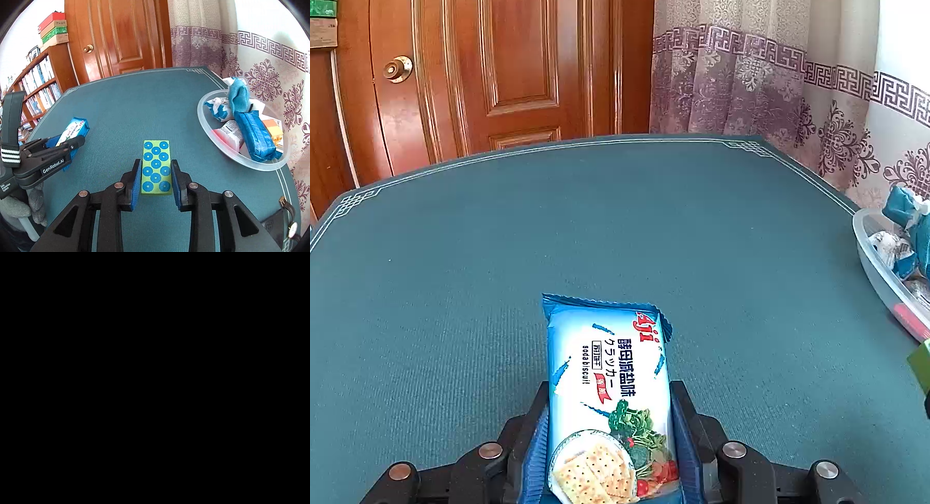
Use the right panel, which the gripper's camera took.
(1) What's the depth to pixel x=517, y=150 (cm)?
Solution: 44.8 cm.
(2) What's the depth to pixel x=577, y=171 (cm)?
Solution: 37.5 cm.
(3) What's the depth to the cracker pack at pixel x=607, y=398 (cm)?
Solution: 9.9 cm.
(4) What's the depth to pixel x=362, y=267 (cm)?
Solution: 23.1 cm.
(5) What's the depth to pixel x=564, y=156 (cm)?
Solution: 41.4 cm.
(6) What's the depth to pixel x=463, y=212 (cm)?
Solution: 30.0 cm.
